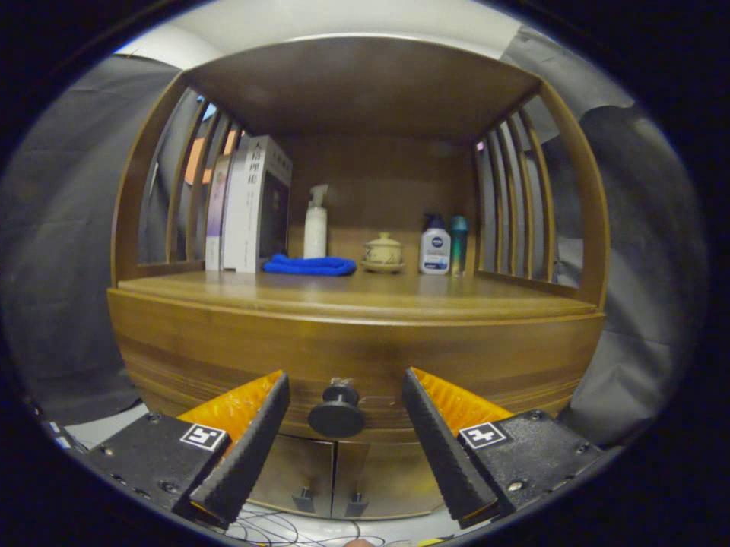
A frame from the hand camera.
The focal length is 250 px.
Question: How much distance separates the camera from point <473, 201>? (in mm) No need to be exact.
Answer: about 492 millimeters

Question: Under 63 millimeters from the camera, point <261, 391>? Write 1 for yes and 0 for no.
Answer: 0

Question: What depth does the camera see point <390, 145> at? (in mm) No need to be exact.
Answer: about 483 millimeters

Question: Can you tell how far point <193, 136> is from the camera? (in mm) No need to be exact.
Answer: about 249 millimeters

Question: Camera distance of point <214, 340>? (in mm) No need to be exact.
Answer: about 158 millimeters

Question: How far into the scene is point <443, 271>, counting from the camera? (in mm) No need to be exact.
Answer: about 475 millimeters

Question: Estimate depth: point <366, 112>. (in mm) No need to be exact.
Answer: about 382 millimeters

